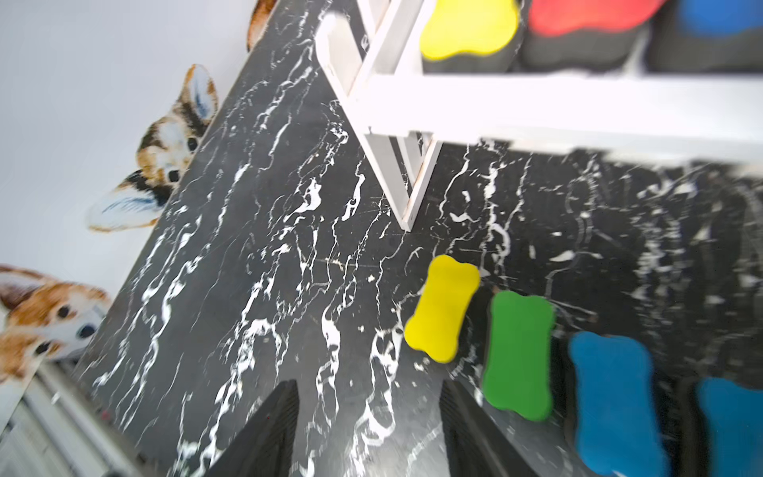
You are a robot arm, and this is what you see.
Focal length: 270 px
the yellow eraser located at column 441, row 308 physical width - 1.4 in
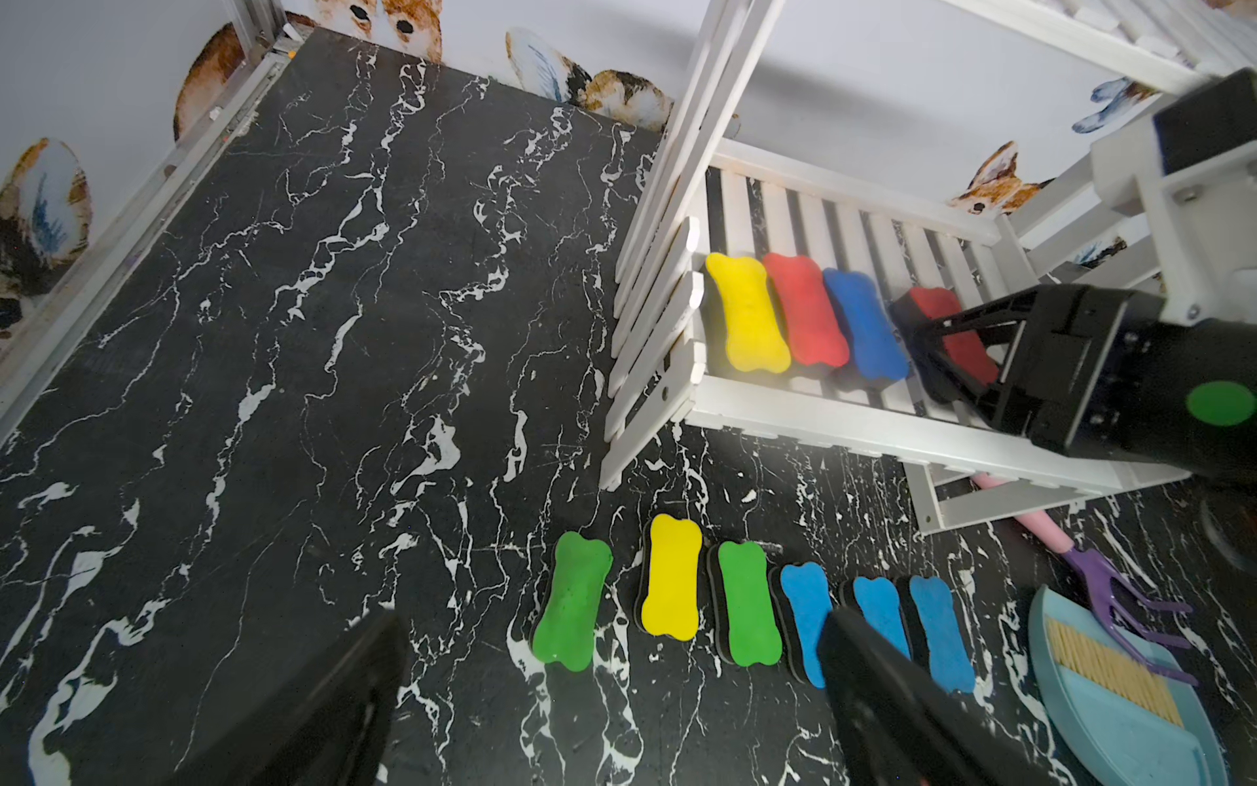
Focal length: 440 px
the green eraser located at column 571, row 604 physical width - 1.2 in
